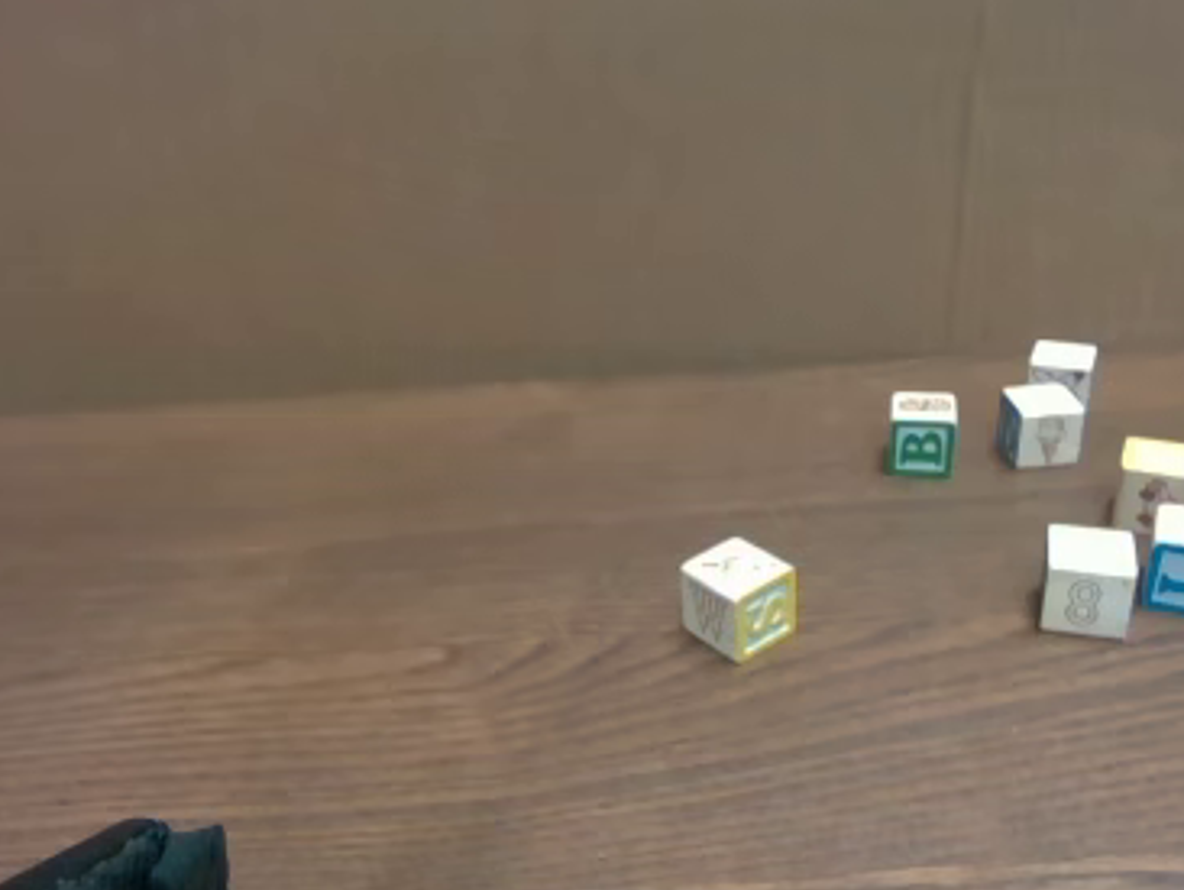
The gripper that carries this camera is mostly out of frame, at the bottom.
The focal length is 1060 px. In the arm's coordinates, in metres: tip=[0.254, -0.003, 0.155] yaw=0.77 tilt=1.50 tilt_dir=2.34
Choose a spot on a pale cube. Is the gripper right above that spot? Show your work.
Pale cube: pixel (735, 577)
Spot straight below the gripper: below the image
Gap right in the image ~ 0.006 m
Gap up in the image ~ 0.250 m
Image right, in the arm's axes = (cos(yaw), sin(yaw)) = (cos(0.77), sin(0.77)) = (0.718, 0.696)
Image up, in the arm's axes = (-sin(yaw), cos(yaw)) = (-0.696, 0.718)
Move = gap right * image right + gap up * image up = 0.006 * (0.718, 0.696) + 0.250 * (-0.696, 0.718) = (-0.170, 0.184) m
New position = tip + move = (0.254, -0.003) + (-0.170, 0.184) = (0.084, 0.181) m
Distance to move = sqrt((-0.170)**2 + 0.184**2) = 0.251 m
Lined up (within 0.02 m)? 0.251 >= 0.02, so no
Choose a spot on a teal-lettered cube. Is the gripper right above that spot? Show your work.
Teal-lettered cube: pixel (920, 409)
Spot straight below the gripper: below the image
Gap right in the image ~ 0.094 m
Gap up in the image ~ 0.381 m
Image right, in the arm's axes = (cos(yaw), sin(yaw)) = (cos(0.77), sin(0.77)) = (0.718, 0.696)
Image up, in the arm's axes = (-sin(yaw), cos(yaw)) = (-0.696, 0.718)
Move = gap right * image right + gap up * image up = 0.094 * (0.718, 0.696) + 0.381 * (-0.696, 0.718) = (-0.198, 0.339) m
New position = tip + move = (0.254, -0.003) + (-0.198, 0.339) = (0.056, 0.336) m
Distance to move = sqrt((-0.198)**2 + 0.339**2) = 0.393 m
Lined up (within 0.02 m)? 0.393 >= 0.02, so no
